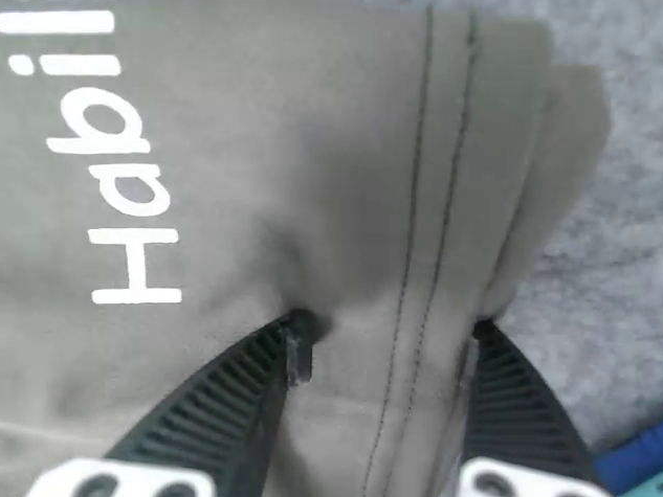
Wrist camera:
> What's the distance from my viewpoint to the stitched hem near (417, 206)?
0.092 meters
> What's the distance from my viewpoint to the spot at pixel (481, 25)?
0.075 meters
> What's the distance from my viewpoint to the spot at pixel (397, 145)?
0.086 meters
